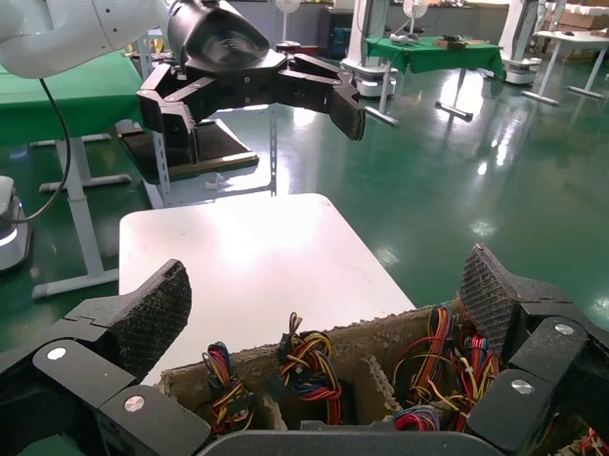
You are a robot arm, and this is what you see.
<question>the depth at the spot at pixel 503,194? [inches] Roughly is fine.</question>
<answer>98</answer>
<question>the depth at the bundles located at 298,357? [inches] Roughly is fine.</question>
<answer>16</answer>
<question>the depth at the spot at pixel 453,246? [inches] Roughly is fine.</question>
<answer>80</answer>
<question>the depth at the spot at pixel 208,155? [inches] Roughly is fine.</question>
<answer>74</answer>
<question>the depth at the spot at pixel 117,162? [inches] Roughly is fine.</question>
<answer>101</answer>
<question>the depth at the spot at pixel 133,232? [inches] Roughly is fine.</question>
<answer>39</answer>
